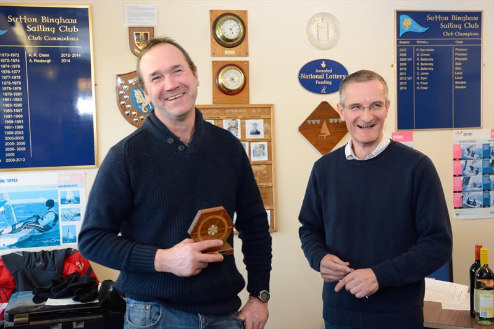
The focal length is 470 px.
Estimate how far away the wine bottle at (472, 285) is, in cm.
210.7
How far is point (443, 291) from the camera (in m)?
2.39
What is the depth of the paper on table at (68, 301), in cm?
257.4
